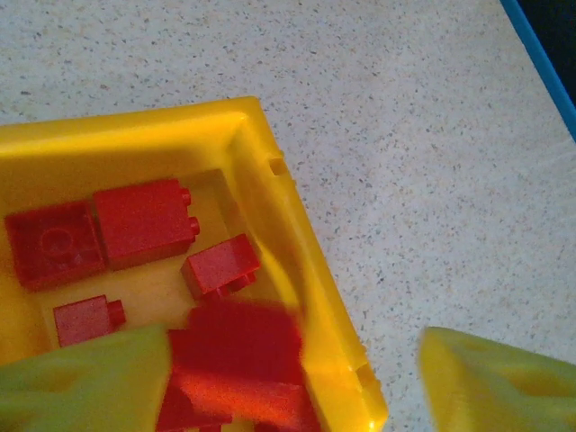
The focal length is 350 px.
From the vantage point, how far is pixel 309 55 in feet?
0.916

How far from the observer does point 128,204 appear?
0.160m

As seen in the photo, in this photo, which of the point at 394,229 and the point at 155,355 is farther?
the point at 394,229

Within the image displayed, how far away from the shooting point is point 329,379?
0.144m

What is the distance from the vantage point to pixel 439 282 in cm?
25.7

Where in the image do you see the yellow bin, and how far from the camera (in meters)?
[271,207], 0.148 meters

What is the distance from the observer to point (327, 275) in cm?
13.9

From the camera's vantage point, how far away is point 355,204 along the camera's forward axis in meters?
0.251

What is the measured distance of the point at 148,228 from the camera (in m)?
0.160

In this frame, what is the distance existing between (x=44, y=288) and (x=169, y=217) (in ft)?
0.208

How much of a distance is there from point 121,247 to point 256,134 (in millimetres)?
77

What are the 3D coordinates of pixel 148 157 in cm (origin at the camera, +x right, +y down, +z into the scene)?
(-5.8, -2.5, 14.6)

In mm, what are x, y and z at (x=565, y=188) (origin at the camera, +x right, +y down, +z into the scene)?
(283, -28, 353)

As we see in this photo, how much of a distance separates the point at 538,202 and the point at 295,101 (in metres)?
0.253

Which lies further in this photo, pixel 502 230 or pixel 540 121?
pixel 540 121

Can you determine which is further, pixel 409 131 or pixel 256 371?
pixel 409 131

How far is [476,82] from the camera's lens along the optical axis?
1.160 ft

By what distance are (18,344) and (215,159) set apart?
0.357ft
